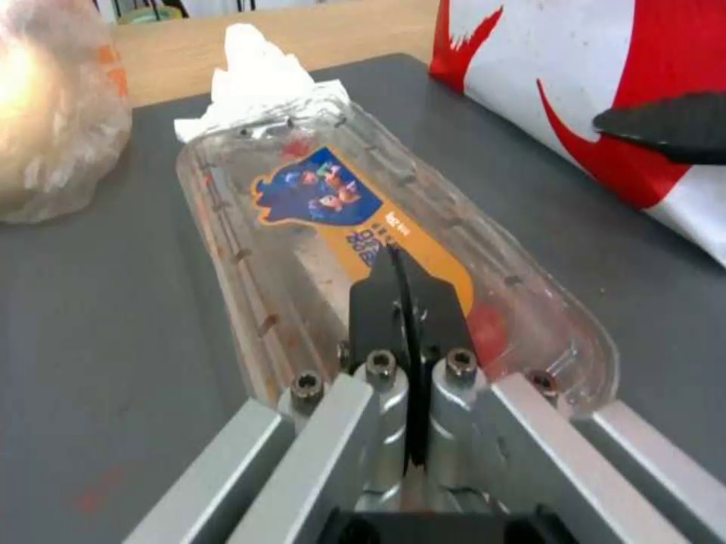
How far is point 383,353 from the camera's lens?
99 mm

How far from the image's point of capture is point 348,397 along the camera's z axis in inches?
3.28

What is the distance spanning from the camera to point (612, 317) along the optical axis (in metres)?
0.185

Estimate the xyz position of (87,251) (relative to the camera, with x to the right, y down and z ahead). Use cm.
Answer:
(-15.1, -0.7, 20.1)

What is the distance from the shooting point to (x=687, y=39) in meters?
0.173

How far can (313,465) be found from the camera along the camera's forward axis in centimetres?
6.9

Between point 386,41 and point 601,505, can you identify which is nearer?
point 601,505

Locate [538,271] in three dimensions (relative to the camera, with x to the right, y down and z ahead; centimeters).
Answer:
(10.0, 0.1, 20.7)

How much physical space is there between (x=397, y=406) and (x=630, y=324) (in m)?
0.156

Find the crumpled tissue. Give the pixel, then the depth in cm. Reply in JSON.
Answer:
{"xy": [258, 76], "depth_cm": 29.8}

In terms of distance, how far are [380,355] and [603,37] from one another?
203 mm

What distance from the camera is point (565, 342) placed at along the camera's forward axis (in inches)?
6.96

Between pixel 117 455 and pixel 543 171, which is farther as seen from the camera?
pixel 543 171

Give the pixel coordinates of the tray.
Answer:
(303, 227)

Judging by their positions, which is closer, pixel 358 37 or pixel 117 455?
pixel 117 455

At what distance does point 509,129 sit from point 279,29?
366mm

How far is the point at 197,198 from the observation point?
0.758ft

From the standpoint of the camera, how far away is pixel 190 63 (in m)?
0.433

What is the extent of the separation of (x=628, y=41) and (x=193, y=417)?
0.254 meters
